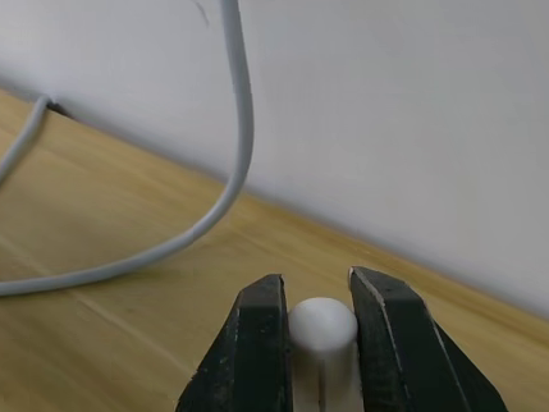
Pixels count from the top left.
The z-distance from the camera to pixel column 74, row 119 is 39 cm.
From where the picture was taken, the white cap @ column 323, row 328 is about 9 cm away.
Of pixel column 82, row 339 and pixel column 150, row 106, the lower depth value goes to pixel column 82, row 339.
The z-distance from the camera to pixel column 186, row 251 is 25 cm.
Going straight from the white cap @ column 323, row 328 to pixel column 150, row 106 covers 26 cm.
